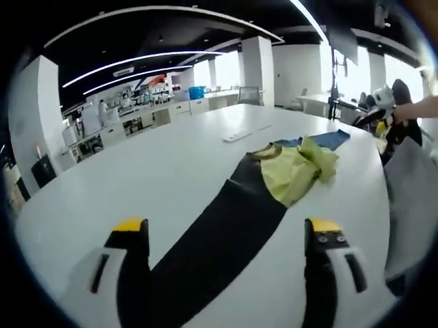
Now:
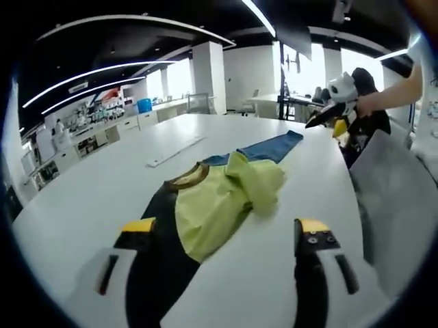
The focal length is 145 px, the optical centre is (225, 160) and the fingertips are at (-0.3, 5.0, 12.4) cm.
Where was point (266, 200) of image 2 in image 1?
[329, 172]
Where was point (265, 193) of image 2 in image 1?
[328, 167]
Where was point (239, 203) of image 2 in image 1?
[312, 171]
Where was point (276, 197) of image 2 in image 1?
[335, 171]
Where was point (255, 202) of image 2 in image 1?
[323, 171]
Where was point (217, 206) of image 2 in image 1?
[296, 171]
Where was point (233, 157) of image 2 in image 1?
[306, 139]
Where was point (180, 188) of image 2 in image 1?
[261, 158]
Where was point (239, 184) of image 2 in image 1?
[310, 159]
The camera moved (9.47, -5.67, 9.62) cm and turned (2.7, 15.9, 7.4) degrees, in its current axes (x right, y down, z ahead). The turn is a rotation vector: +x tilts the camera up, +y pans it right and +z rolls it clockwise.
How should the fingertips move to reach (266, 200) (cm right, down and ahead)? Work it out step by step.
In image 1: (329, 172)
Lens distortion: too large to triangulate
Depth by eye: about 24.4 cm
Right of the camera: about 7.3 cm
Down from the camera: about 7.1 cm
From the fingertips = (right, down, depth) - fingertips = (7.3, 7.1, 24.4) - (-0.3, 5.0, 12.4) = (7.6, 2.1, 12.0) cm
Between the fingers? no
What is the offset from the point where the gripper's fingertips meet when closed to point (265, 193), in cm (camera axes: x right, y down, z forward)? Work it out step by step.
In image 1: (328, 167)
Lens distortion: too large to triangulate
Depth by eye: about 25.1 cm
Right of the camera: about 7.3 cm
Down from the camera: about 5.9 cm
From the fingertips = (right, down, depth) - fingertips = (7.3, 5.9, 25.1) - (-0.3, 5.0, 12.4) = (7.6, 0.9, 12.7) cm
Between the fingers? no
